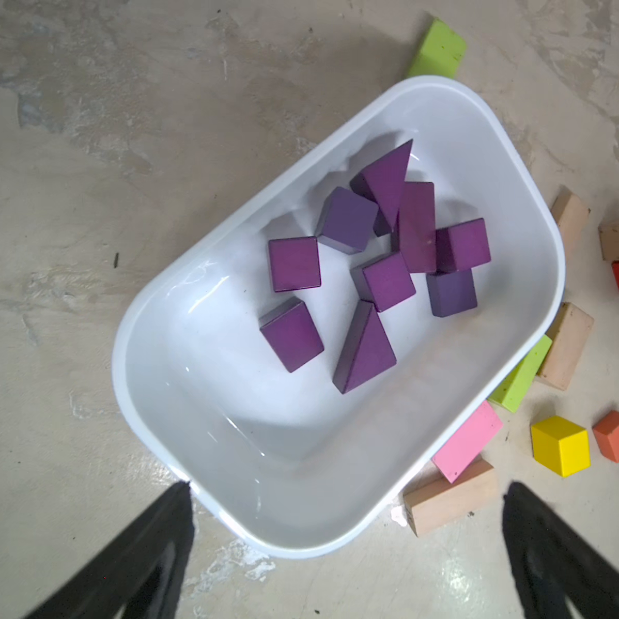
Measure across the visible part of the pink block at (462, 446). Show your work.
Actual size ≈ 5.9 cm
Edge pixels: (441, 471), (494, 412)
Apparent size = √((494 − 441)² + (471 − 412)²) = 79 px
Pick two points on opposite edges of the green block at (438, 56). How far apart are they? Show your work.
Actual size ≈ 2.9 cm
Edge pixels: (420, 47), (458, 66)
Apparent size = √((458 − 420)² + (66 − 47)²) = 42 px
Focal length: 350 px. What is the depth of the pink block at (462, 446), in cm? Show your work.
Distance from the camera = focal length × actual size / apparent size = 350 × 5.9 / 79 = 26.1 cm
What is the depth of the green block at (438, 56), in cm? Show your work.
Distance from the camera = focal length × actual size / apparent size = 350 × 2.9 / 42 = 24.2 cm
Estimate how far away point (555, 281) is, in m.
0.216
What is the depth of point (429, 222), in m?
0.240
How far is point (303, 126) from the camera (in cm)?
23.0
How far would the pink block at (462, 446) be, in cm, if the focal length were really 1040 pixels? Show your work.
Distance from the camera = focal length × actual size / apparent size = 1040 × 5.9 / 79 = 77.7 cm
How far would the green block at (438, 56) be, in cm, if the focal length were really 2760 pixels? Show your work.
Distance from the camera = focal length × actual size / apparent size = 2760 × 2.9 / 42 = 190.6 cm
